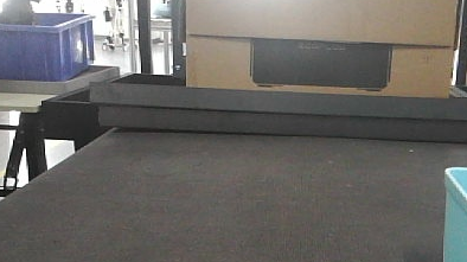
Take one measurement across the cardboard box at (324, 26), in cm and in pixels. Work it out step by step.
Actual span ≈ 46.7 cm
Endpoints: (185, 21), (456, 32)
Span in the image = √((456 - 185)² + (32 - 21)²) = 271 px
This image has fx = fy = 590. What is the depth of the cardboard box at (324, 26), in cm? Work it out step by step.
Distance from the camera = focal length × actual span / span in the image = 590 × 46.7 / 271 = 101.7 cm
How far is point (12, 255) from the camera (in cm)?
53.9
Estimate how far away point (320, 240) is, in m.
0.59
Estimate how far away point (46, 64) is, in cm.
163.5
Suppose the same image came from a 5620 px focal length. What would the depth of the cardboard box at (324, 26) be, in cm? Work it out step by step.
Distance from the camera = focal length × actual span / span in the image = 5620 × 46.7 / 271 = 968.5 cm
